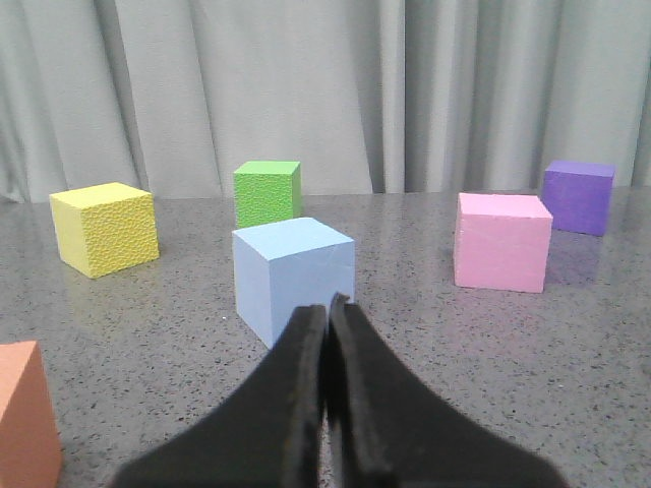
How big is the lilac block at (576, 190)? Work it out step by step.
Actual size ~ 7.2 cm
Edge pixels: (570, 231), (581, 163)
Size in pixels = sqrt((581 - 570)**2 + (231 - 163)**2) = 69 px
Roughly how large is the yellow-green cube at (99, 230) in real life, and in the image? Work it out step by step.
Actual size ~ 8.1 cm
Edge pixels: (57, 238), (153, 221)
Size in pixels = sqrt((153 - 57)**2 + (238 - 221)**2) = 97 px
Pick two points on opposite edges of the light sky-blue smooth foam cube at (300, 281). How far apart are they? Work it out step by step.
Actual size ~ 8.0 cm
Edge pixels: (235, 286), (354, 277)
Size in pixels = sqrt((354 - 235)**2 + (286 - 277)**2) = 119 px
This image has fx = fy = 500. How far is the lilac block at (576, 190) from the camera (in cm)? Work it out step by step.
Depth = focal length * actual size / size in pixels = 500 * 7.2 / 69 = 52.2 cm
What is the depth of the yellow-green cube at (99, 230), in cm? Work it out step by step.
Depth = focal length * actual size / size in pixels = 500 * 8.1 / 97 = 41.8 cm
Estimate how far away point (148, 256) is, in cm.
43.6
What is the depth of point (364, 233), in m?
0.503
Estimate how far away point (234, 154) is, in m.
0.635
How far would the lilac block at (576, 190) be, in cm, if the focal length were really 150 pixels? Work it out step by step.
Depth = focal length * actual size / size in pixels = 150 * 7.2 / 69 = 15.7 cm
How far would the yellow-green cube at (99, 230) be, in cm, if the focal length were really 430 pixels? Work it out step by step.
Depth = focal length * actual size / size in pixels = 430 * 8.1 / 97 = 35.9 cm
